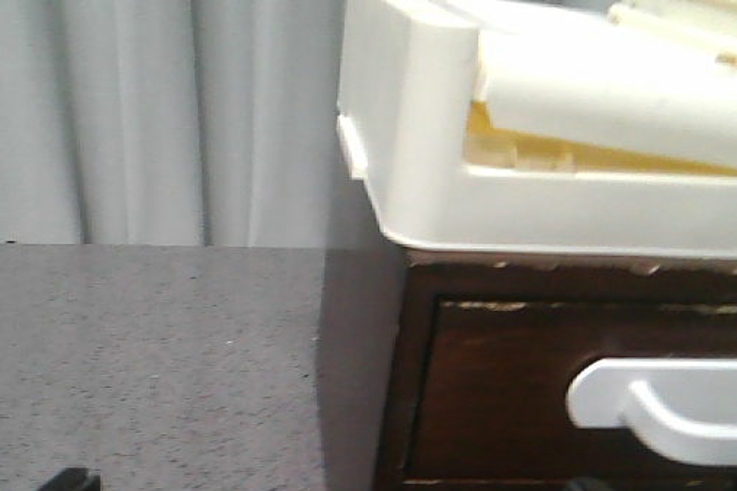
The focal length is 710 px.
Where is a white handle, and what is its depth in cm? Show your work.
Position in the image: (697, 410)
Endpoints: (682, 359), (682, 461)
Apparent span = 461 - 359 = 102 px
True span ≈ 3.8 cm
Distance from the camera = focal length × true span / apparent span = 710 × 3.8 / 102 = 26.5 cm
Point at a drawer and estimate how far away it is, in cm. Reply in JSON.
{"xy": [505, 359], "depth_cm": 26.4}
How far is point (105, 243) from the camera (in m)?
0.74
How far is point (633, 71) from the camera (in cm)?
23.4
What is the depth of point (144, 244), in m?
0.74
